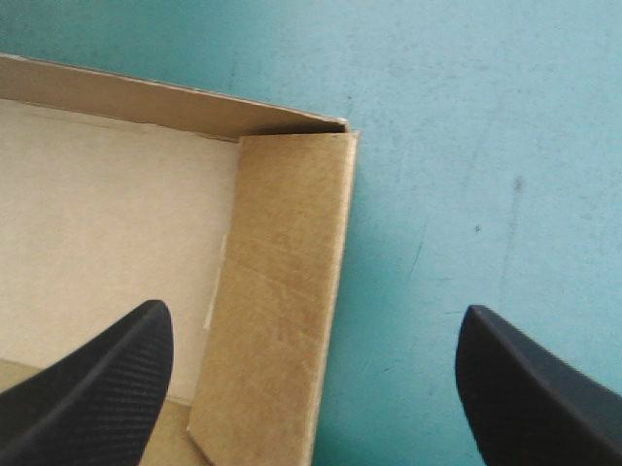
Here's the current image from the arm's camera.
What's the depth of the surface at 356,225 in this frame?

31.1 centimeters

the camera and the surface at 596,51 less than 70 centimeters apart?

yep

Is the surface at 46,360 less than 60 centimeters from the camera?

yep

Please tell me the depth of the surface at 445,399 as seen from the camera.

30.2 centimeters

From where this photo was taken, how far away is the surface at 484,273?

30.3 centimeters

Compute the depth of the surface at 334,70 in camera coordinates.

31.4 centimeters

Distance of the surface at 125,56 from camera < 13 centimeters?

nope

